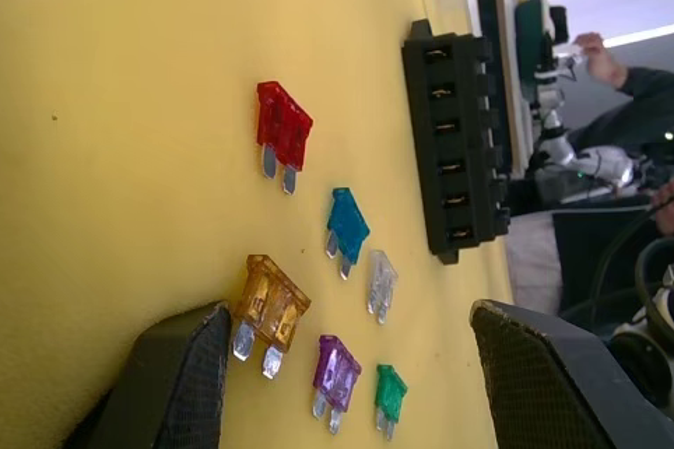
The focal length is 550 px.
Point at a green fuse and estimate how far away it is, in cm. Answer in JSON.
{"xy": [392, 389], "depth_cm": 16.6}
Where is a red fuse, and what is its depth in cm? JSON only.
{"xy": [284, 123], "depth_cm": 11.6}
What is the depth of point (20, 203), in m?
0.062
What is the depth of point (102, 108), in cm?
7.4
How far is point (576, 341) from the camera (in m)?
0.071
